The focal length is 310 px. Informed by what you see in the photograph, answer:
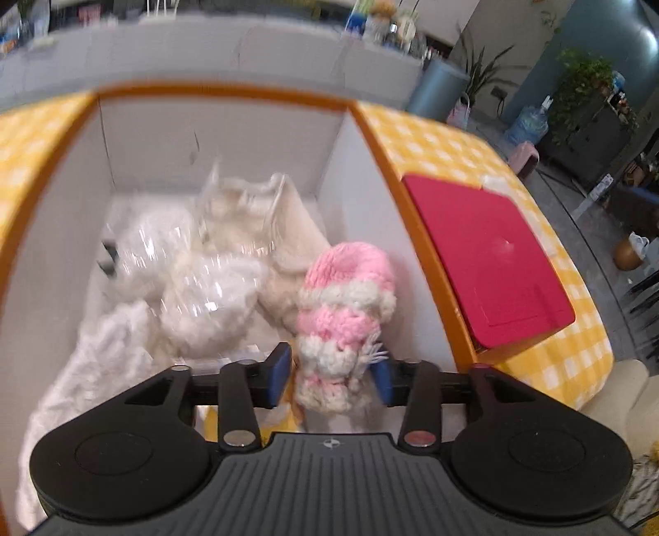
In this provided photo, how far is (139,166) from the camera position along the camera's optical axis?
214 millimetres

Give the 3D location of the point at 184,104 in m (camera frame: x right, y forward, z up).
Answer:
(-0.109, 0.184, 0.126)

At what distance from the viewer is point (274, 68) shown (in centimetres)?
126.3

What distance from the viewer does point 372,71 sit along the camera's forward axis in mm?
1364

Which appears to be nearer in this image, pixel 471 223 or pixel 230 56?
pixel 471 223

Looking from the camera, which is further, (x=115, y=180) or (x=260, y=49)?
(x=260, y=49)

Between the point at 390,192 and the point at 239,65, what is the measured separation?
1499 millimetres

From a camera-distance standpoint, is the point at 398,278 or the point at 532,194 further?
the point at 532,194

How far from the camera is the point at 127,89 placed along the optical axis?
156 millimetres

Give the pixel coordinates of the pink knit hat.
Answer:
(344, 313)

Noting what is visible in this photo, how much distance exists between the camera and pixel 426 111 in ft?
4.735

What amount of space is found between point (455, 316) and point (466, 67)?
2.085 m

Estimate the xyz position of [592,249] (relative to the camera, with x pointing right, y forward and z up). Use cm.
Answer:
(180.1, 156.0, 17.7)

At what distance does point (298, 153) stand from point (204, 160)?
3.18 inches

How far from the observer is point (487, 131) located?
191.1 cm

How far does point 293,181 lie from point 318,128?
0.061 m

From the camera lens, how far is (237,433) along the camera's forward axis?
0.199 feet

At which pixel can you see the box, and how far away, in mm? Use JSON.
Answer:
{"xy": [231, 93], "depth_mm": 189}

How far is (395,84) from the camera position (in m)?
1.452
